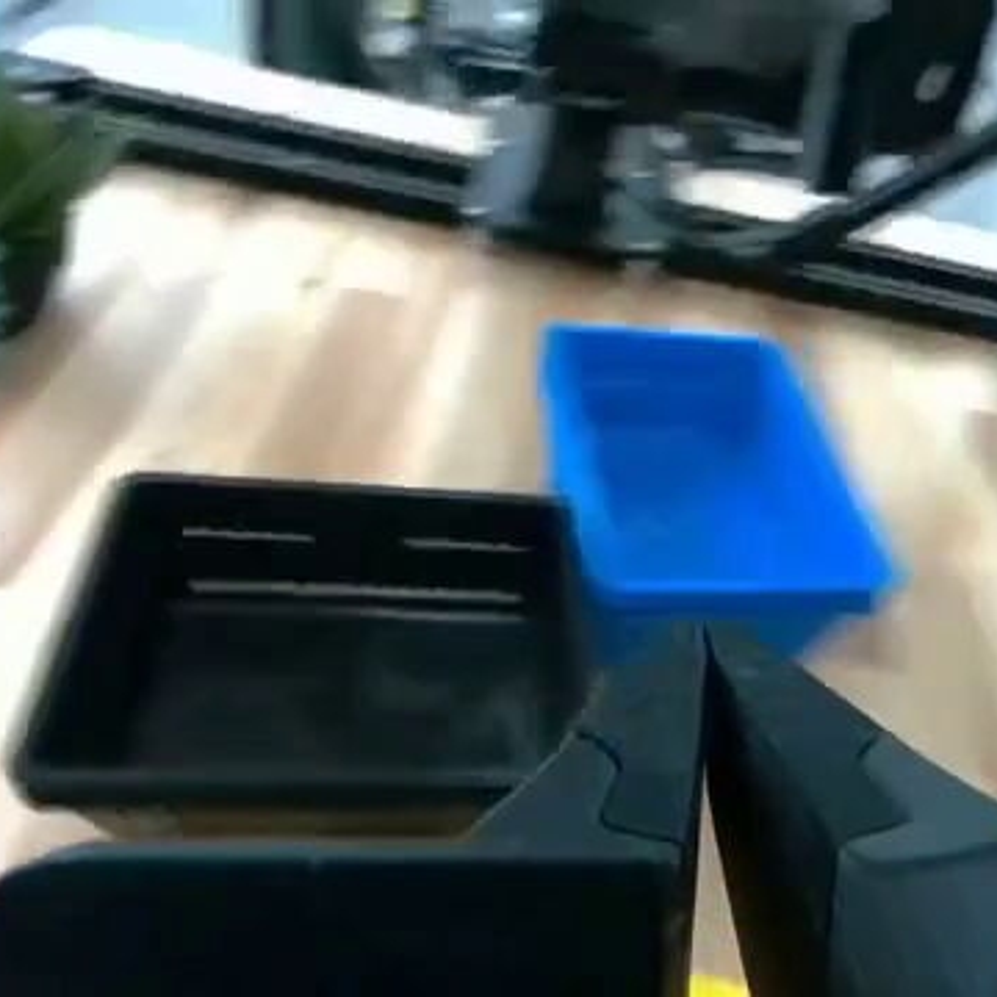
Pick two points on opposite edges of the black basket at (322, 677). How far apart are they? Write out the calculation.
Real size: about 15.9 cm
Edges: (54, 654), (585, 654)
Apparent size = 585 - 54 = 531 px
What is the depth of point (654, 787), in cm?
6.4
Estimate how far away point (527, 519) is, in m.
0.34
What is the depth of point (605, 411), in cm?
42.9
